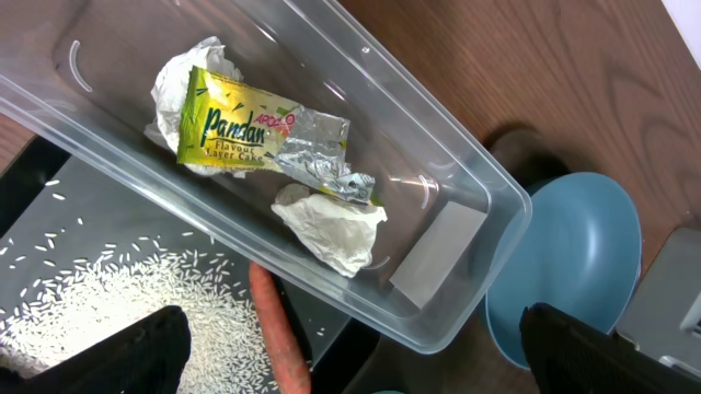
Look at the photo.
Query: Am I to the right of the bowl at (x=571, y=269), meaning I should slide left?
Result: No.
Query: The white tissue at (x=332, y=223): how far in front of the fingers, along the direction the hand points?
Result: ~0.156 m.
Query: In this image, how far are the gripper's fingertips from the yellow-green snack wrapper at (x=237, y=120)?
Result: ~0.168 m.
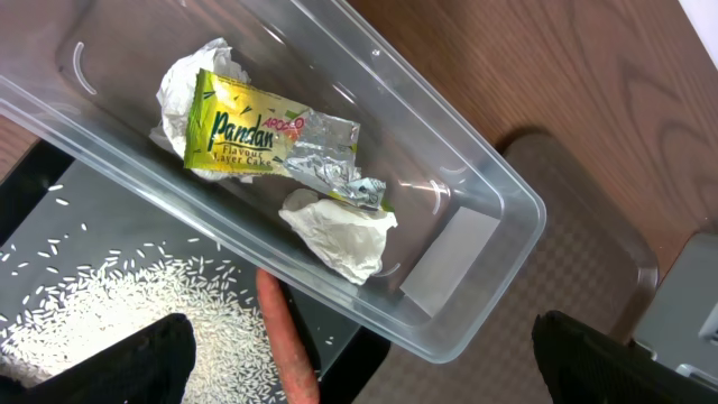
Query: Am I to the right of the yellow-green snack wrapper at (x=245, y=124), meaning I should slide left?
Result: Yes.
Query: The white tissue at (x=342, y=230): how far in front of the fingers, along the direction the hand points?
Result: ~0.157 m.
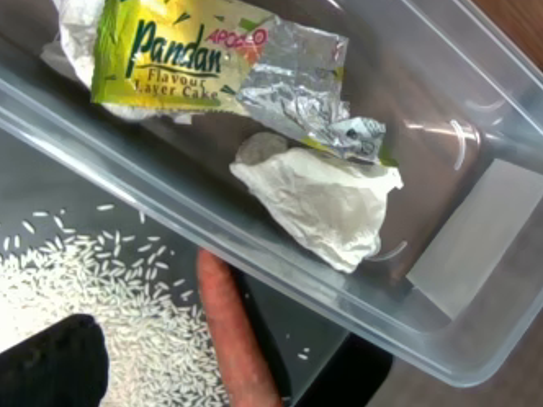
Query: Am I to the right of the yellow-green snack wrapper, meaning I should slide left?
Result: Yes.
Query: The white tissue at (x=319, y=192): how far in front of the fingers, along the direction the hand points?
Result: ~0.156 m.
